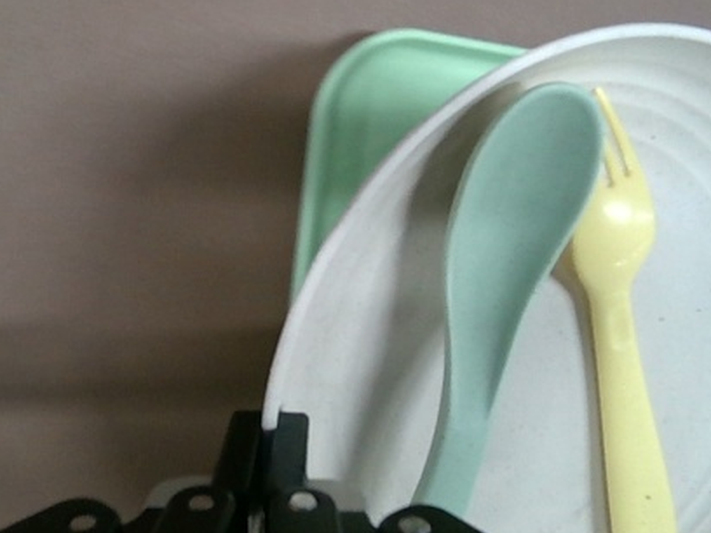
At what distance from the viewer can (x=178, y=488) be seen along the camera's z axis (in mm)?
128

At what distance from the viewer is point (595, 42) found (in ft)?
0.532

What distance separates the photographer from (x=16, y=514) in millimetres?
221

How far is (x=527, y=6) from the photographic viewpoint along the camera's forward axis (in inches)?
9.96

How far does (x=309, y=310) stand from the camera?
16.7 centimetres

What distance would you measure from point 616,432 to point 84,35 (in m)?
0.206

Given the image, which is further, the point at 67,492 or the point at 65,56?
the point at 67,492

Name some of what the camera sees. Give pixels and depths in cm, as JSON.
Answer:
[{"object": "fork", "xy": [617, 340], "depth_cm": 21.1}, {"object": "spoon", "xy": [506, 236], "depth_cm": 17.4}]

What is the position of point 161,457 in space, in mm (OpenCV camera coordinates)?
(-68, 67, 236)

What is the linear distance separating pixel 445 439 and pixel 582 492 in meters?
0.073

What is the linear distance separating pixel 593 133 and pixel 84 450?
0.610 ft

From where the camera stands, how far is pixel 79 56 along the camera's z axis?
0.644ft

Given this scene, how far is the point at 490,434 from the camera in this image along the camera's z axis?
0.206 metres

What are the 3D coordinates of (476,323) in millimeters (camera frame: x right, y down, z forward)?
(31, 14, 178)

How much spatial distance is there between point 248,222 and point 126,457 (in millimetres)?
91

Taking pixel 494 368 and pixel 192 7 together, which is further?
pixel 192 7

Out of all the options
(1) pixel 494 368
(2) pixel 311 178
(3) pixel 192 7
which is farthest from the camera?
(2) pixel 311 178

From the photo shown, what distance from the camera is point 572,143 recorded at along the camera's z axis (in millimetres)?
169
